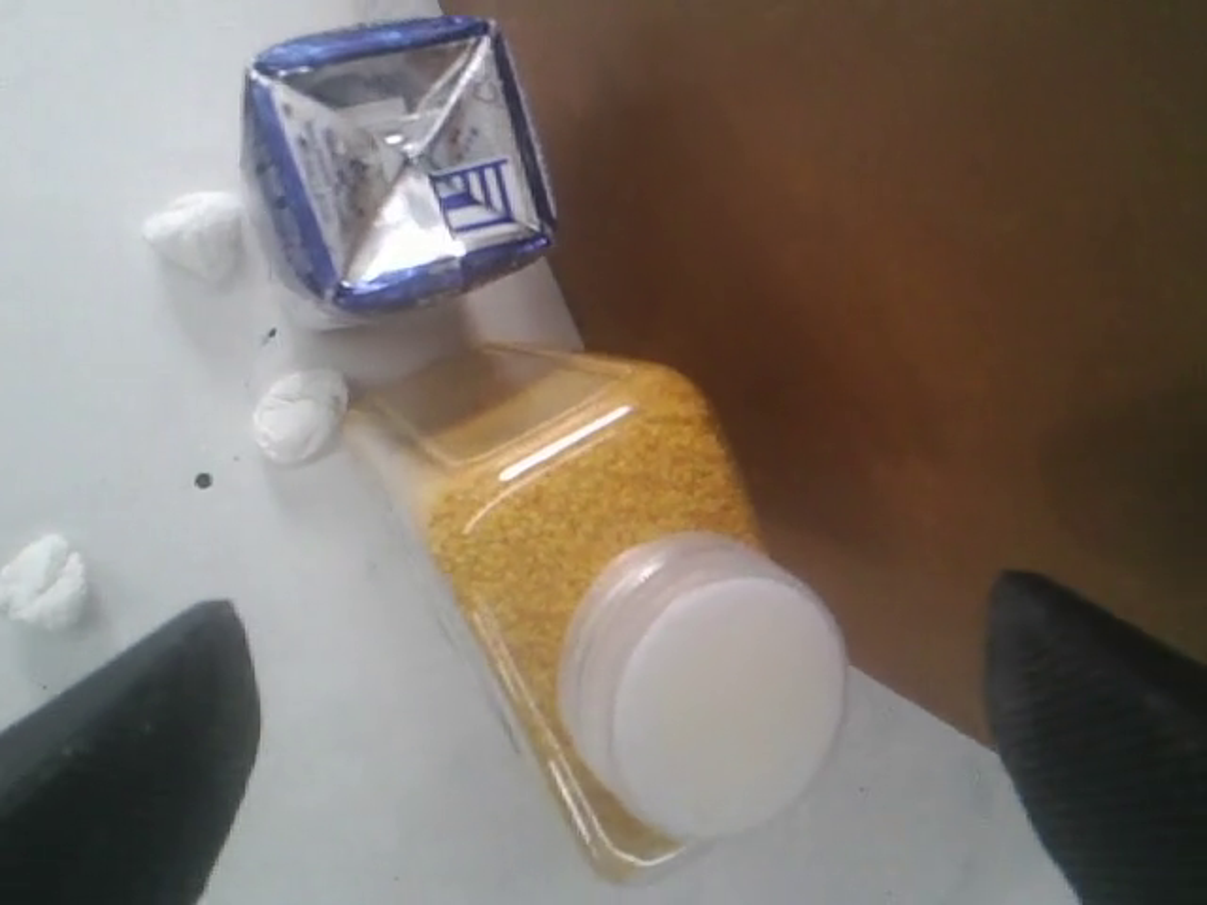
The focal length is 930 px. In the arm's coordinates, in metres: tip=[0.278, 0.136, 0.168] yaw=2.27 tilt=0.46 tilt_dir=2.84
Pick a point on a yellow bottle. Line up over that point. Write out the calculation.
Yellow bottle: at (668, 668)
Where the gripper would land: (589, 652)
Error right in the picture ≈ 0.009 m
Error up in the picture ≈ -0.002 m
Picture right, in the arm's axes = (cos(yaw), sin(yaw)) = (cos(2.27), sin(2.27)) = (-0.644, 0.765)
Picture up, in the arm's axes = (-sin(yaw), cos(yaw)) = (-0.765, -0.644)
Move = error right × picture right + error up × picture up = 0.009 × (-0.644, 0.765) + (-0.002) × (-0.765, -0.644) = (-0.004, 0.008) m
New position = tip + move = (0.278, 0.136) + (-0.004, 0.008) = (0.274, 0.144) m
Distance to move = √((-0.004)² + 0.008²) = 0.009 m
Lined up before the move (within 0.02 m)? 0.009 < 0.02, so yes
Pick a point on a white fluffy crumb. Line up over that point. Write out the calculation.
White fluffy crumb: at (44, 579)
Where the gripper would land: (589, 652)
Error right in the picture ≈ -0.082 m
Error up in the picture ≈ -0.021 m, ignoring height (the point only appears above the landing spot because of the viewpoint)
Picture right, in the arm's axes = (cos(yaw), sin(yaw)) = (cos(2.27), sin(2.27)) = (-0.644, 0.765)
Picture up, in the arm's axes = (-sin(yaw), cos(yaw)) = (-0.765, -0.644)
Move = error right × picture right + error up × picture up = -0.082 × (-0.644, 0.765) + (-0.021) × (-0.765, -0.644) = (0.069, -0.049) m
New position = tip + move = (0.278, 0.136) + (0.069, -0.049) = (0.347, 0.087) m
Distance to move = √(0.069² + (-0.049)²) = 0.085 m
Lined up before the move (within 0.02 m)? 0.085 ≥ 0.02, so no
